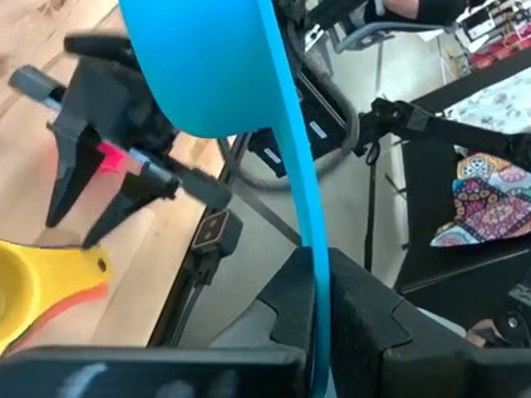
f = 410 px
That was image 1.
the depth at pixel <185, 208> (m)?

0.480 meters

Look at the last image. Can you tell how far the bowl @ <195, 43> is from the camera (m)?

0.099 meters

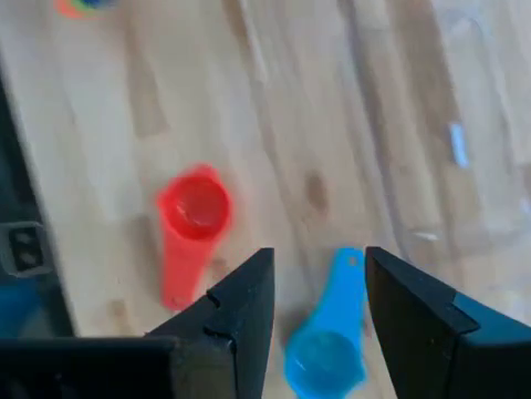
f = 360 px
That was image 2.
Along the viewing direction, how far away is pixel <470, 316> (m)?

0.062 meters

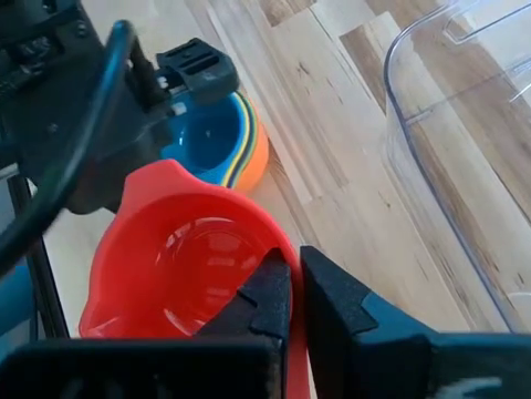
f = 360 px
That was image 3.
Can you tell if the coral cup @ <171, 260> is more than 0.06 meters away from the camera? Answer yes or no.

Yes

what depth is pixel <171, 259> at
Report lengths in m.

0.119 meters

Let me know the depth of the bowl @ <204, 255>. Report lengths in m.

0.120 meters

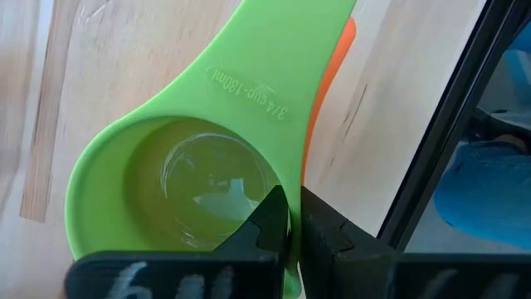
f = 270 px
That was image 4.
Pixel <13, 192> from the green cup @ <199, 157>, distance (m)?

0.138 meters

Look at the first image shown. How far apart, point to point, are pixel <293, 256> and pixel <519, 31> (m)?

5.627 meters

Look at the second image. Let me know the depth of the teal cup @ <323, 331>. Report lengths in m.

0.302 meters

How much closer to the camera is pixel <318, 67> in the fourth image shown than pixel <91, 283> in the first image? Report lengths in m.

0.227 meters

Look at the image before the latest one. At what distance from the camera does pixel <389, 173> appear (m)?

0.269 meters

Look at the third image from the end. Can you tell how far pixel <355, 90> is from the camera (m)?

0.333 meters

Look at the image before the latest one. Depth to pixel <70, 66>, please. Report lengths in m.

0.157 meters

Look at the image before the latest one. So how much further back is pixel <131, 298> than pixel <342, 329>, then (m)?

0.047 meters

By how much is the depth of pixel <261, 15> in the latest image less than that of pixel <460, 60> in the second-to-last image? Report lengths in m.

0.182 meters

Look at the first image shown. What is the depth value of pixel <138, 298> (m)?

0.399 meters

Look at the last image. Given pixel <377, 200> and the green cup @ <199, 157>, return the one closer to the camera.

The green cup @ <199, 157>

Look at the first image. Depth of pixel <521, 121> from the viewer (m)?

2.746 meters

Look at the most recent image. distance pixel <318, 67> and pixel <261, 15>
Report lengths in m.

0.027 meters

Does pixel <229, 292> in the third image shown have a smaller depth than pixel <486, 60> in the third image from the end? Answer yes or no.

Yes

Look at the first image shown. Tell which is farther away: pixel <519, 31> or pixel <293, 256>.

Pixel <519, 31>

